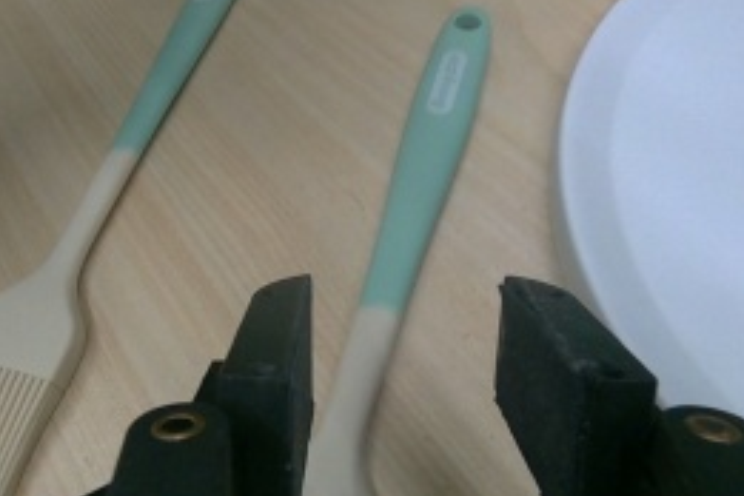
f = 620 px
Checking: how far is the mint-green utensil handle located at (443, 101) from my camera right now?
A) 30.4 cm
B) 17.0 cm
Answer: B
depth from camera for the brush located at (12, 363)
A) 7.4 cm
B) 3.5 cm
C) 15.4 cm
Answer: C
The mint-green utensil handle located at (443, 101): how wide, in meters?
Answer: 0.016 m
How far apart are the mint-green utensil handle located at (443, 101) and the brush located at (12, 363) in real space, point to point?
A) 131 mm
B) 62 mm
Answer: A
